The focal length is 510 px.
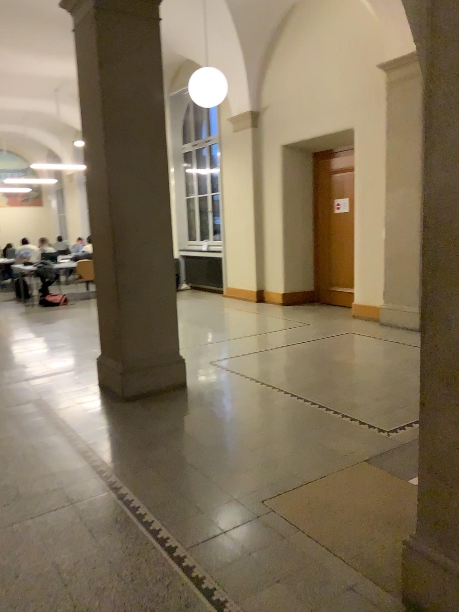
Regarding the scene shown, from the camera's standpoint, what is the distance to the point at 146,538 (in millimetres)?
2328

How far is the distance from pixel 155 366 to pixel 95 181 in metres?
1.62

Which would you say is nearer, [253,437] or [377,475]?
[377,475]

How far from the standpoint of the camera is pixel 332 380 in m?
4.48

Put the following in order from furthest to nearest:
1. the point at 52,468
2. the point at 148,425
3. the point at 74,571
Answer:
the point at 148,425 → the point at 52,468 → the point at 74,571

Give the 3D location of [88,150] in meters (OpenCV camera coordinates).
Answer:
(-1.18, -1.25, 4.26)

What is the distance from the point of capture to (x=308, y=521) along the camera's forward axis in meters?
2.40

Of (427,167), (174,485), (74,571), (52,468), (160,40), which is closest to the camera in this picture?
(427,167)

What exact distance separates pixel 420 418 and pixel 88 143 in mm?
3542

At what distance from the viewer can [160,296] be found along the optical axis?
171 inches

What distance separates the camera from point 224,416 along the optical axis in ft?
12.4

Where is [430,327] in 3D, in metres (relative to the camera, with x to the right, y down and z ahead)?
(0.66, 0.09, 1.65)

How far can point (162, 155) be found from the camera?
4.19 m

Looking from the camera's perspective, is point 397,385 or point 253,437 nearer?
point 253,437

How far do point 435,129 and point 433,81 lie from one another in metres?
0.15

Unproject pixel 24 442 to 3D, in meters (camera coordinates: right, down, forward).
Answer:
(-1.39, 0.97, 3.46)

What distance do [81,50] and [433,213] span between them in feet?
11.7

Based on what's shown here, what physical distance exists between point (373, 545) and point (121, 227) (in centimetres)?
291

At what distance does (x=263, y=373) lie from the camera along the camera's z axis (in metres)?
4.78

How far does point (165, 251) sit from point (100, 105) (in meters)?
1.26

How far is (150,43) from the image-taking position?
3.95 m

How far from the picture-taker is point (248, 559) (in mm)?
2146

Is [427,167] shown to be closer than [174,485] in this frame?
Yes
